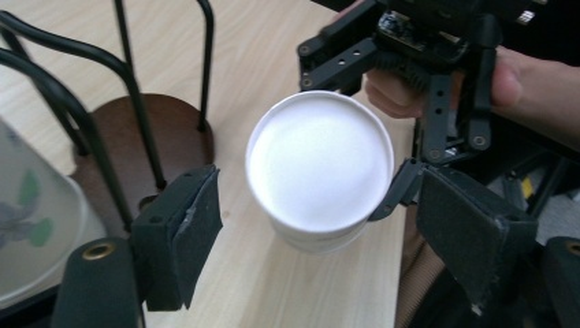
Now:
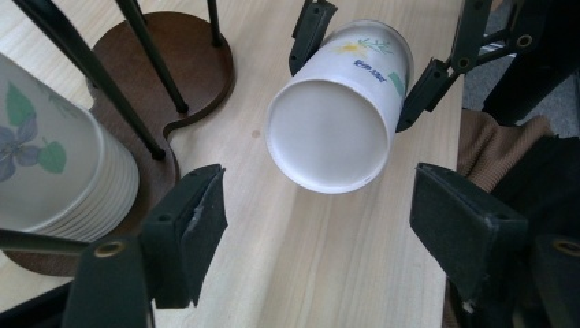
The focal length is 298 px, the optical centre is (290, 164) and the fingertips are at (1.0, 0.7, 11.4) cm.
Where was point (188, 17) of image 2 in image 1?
[178, 101]
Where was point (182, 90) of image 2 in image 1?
[163, 167]
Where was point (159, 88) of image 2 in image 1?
[142, 162]
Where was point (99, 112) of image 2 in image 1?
[78, 179]
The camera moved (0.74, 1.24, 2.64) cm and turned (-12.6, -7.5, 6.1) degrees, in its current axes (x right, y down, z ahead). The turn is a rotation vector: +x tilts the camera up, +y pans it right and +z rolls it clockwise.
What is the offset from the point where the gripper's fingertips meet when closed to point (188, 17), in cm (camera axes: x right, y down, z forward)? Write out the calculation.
In image 1: (178, 101)
Lens distortion: small, but the parallax is too slight for a reliable depth
Depth ~ 24.2 cm
Right of the camera ~ -8.4 cm
Down from the camera ~ -12.1 cm
From the fingertips = (right, down, depth) - fingertips = (-8.4, -12.1, 24.2) - (1.0, 0.7, 11.4) = (-9.4, -12.8, 12.8) cm
Between the fingers? no
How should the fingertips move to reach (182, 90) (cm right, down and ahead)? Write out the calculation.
In image 1: (163, 167)
Lens distortion: small
Corrected for the turn = (163, 167) rotated by (12.6, 7.5, -6.1) degrees = (203, 113)
Disparity in y = 113 - 90 = 23 px
Pixels from centre = 113 - 164 = -51 px
Depth = (focal length * move down - pixels from centre * move ahead) / disparity = (298 * 1.24 - (-51) * 2.64) / 23 = (369.52 - (-134.64)) / 23 = 504.16 / 23 = 21.9 cm
Right of the camera = (x - centre x) * depth / focal length = (182 - 290) * 21.9 / 298 = -7.9 cm
Down from the camera = (y - centre y) * depth / focal length = (90 - 164) * 21.9 / 298 = -5.4 cm
From the fingertips = (right, down, depth) - fingertips = (-7.9, -5.4, 21.9) - (1.0, 0.7, 11.4) = (-8.9, -6.1, 10.5) cm
Between the fingers? no
